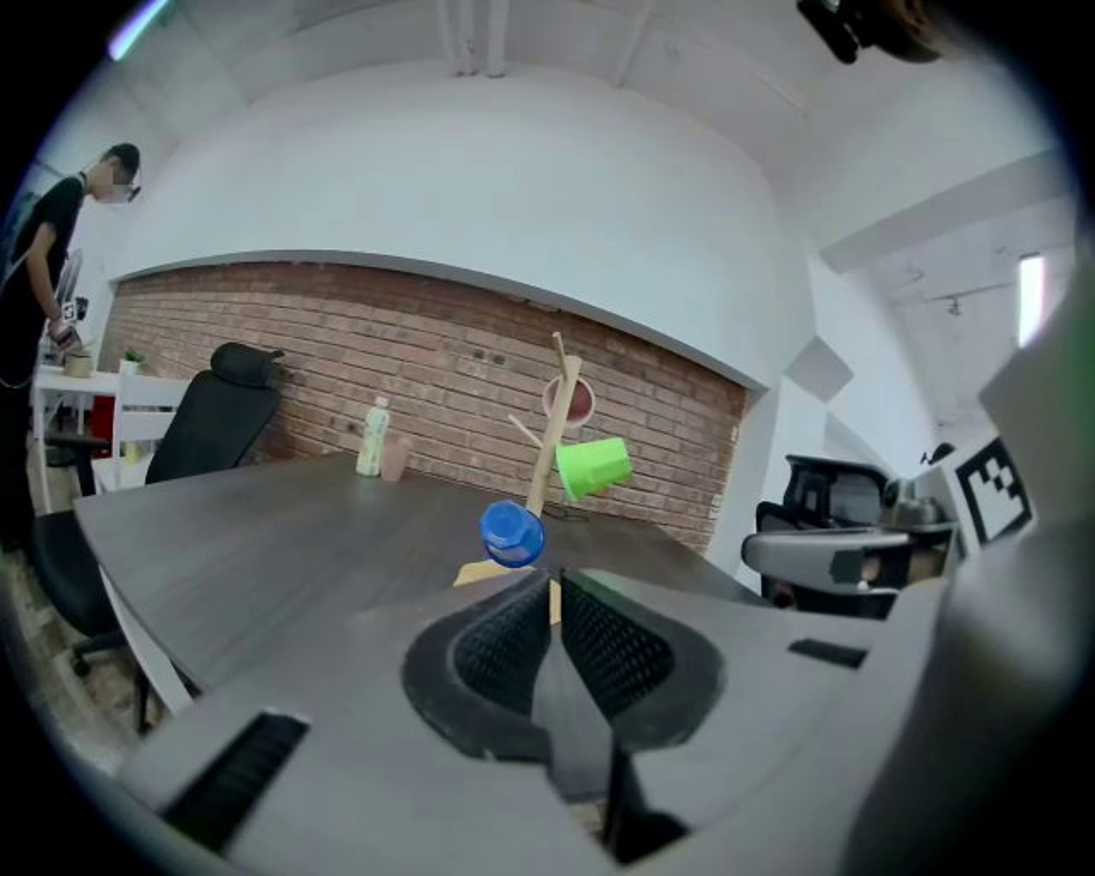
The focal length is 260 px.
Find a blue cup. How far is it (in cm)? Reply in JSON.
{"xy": [510, 531], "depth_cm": 24.2}
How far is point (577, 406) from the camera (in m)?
0.36
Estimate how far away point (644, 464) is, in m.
0.96
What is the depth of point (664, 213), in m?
0.79
